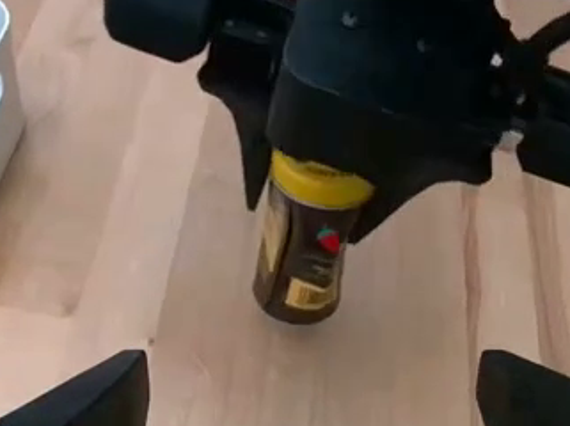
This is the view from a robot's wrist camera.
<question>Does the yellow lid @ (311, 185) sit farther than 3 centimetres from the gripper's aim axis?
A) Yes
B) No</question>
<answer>B</answer>
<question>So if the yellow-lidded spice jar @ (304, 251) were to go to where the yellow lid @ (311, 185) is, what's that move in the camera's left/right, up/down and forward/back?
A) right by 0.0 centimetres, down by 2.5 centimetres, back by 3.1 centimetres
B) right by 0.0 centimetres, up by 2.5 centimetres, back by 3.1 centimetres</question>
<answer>B</answer>
